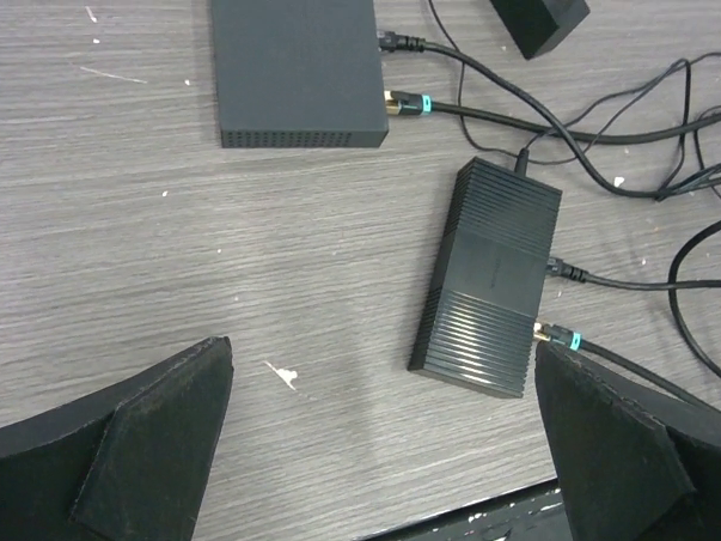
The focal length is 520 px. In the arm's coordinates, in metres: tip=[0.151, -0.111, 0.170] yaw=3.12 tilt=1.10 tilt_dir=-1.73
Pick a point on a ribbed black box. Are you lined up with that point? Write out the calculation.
Ribbed black box: at (477, 323)
Spot straight below the gripper: (311, 375)
Error right in the image ≈ 0.094 m
Error up in the image ≈ 0.031 m
Image right, in the arm's axes = (cos(yaw), sin(yaw)) = (cos(3.12), sin(3.12)) = (-1.000, 0.022)
Image up, in the arm's axes = (-sin(yaw), cos(yaw)) = (-0.022, -1.000)
Move = error right · image right + error up · image up = 0.094 · (-1.000, 0.022) + 0.031 · (-0.022, -1.000) = (-0.095, -0.029) m
New position = tip + move = (0.151, -0.111) + (-0.095, -0.029) = (0.056, -0.140) m
Length of the move = √((-0.095)² + (-0.029)²) = 0.099 m
Lined up (within 0.02 m)? 0.099 ≥ 0.02, so no
